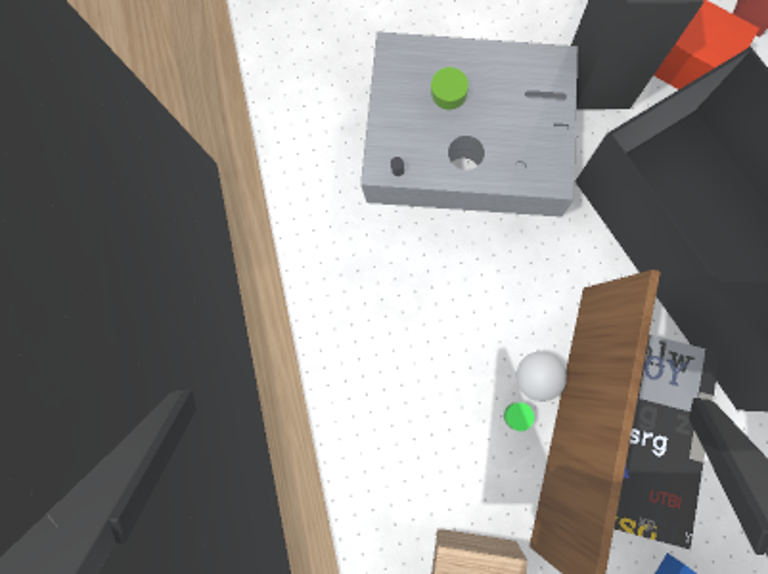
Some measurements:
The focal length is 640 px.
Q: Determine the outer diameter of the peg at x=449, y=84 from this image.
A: 0.025 meters.
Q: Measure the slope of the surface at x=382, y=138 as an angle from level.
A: 0°.
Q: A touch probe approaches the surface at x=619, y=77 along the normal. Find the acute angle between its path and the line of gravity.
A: 90°.
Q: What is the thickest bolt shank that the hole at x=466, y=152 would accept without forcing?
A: 0.024 meters.
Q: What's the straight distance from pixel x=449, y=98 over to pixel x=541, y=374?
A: 0.188 meters.
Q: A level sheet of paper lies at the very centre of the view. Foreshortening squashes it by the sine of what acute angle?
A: 80°.
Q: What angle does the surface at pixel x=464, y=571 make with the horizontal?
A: 0°.
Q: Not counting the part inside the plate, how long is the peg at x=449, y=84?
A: 0.013 meters.
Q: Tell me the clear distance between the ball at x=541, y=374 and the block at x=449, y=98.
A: 0.098 meters.
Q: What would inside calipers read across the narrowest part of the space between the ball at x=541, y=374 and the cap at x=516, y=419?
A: 0.005 meters.
